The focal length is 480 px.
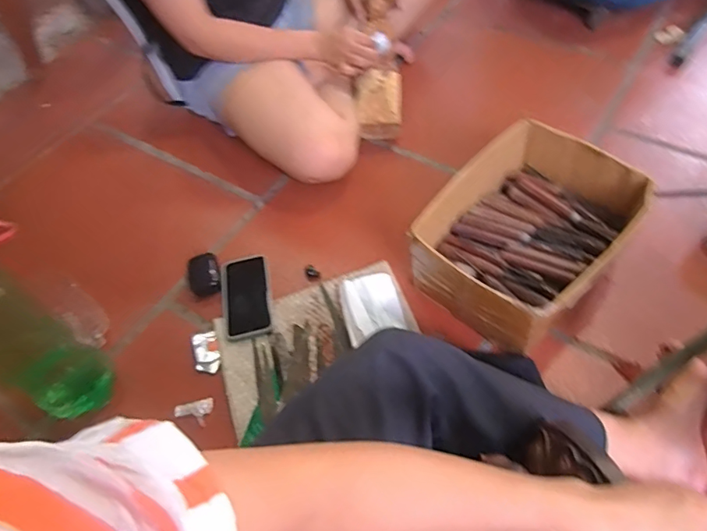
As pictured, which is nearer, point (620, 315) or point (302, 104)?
point (620, 315)

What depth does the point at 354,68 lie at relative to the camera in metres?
0.926

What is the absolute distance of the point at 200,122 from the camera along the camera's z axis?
109.0 centimetres

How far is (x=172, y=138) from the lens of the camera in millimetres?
1095

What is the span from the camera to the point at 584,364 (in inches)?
27.08

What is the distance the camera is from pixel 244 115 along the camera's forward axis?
0.919m

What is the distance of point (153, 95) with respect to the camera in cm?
111.8

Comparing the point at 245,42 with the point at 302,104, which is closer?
the point at 302,104

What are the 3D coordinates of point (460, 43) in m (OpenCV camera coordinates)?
(0.266, -0.547, 1.172)

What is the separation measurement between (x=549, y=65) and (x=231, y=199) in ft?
2.690

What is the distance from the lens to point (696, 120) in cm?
96.4

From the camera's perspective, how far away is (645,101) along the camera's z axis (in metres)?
1.011

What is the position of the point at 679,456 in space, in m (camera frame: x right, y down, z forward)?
(0.404, 0.237, 0.556)

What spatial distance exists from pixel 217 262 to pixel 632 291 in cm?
72.3

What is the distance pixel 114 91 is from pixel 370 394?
102.4cm

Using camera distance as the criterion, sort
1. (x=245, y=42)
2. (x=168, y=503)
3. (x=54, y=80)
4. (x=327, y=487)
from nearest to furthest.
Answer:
(x=168, y=503), (x=327, y=487), (x=245, y=42), (x=54, y=80)

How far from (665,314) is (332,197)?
0.621 metres

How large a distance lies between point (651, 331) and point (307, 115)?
68.3 centimetres

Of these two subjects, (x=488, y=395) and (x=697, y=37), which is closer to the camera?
(x=488, y=395)

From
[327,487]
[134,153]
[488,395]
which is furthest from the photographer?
[134,153]

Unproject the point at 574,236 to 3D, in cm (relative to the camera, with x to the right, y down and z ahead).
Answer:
(35.7, -4.6, 74.3)

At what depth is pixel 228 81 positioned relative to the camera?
980 mm

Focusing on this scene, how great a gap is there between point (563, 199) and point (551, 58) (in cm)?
55.4
